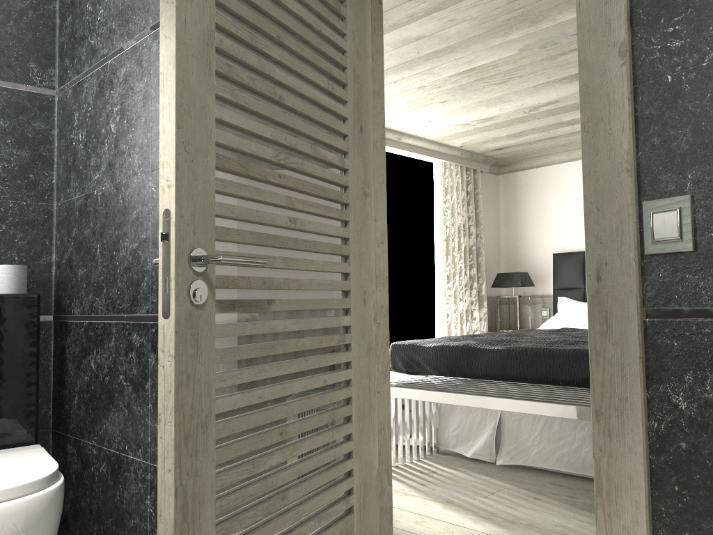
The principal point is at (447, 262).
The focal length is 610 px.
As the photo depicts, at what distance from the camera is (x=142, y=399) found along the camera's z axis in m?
2.33

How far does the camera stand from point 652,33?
4.84ft

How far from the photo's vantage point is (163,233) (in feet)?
4.89

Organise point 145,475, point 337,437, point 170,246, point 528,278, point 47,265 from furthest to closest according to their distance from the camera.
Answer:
1. point 528,278
2. point 47,265
3. point 145,475
4. point 337,437
5. point 170,246

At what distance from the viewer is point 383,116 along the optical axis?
8.51 feet

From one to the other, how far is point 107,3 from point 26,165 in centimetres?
91

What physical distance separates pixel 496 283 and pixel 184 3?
585cm

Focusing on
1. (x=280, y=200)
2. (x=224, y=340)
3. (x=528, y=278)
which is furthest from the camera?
(x=528, y=278)

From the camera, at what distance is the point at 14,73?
294cm

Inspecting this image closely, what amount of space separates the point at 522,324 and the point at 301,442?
5.71 metres

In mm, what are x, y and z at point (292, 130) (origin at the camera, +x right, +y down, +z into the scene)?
(-511, -437, 2009)

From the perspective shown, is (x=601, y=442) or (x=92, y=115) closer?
(x=601, y=442)

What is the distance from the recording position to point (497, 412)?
13.5 feet

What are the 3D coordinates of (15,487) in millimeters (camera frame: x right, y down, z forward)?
(-1409, 733, 1983)

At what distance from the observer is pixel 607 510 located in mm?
1524

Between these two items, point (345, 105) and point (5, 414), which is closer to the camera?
point (345, 105)

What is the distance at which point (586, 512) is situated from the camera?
10.3ft

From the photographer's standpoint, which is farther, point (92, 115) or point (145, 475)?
point (92, 115)

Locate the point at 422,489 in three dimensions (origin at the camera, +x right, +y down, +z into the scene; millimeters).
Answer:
(-151, 1333, 3583)

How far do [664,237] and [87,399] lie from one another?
2527 mm

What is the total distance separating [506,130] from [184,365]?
5020mm

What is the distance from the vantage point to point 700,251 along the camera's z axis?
1371 millimetres

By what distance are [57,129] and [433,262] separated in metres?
4.33
